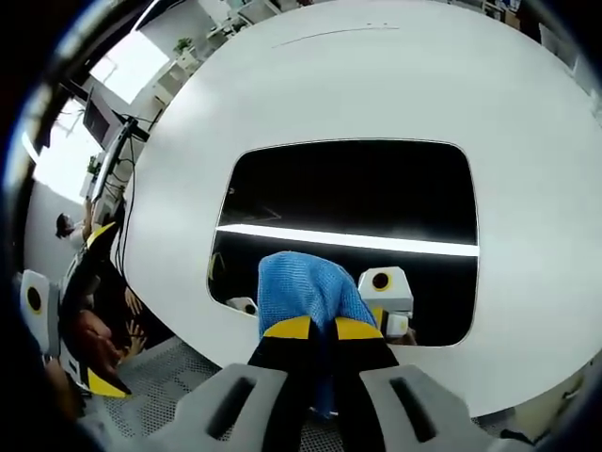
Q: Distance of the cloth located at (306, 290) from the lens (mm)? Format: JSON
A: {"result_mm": 107}
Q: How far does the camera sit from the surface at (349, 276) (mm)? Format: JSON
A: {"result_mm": 117}
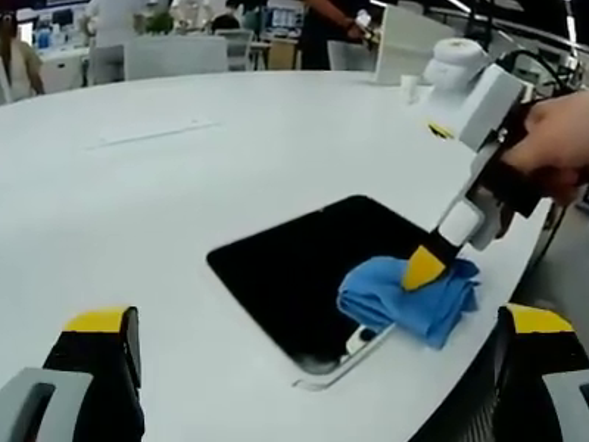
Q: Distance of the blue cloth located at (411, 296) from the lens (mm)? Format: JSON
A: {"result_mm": 235}
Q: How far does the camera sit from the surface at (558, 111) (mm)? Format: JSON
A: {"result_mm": 142}
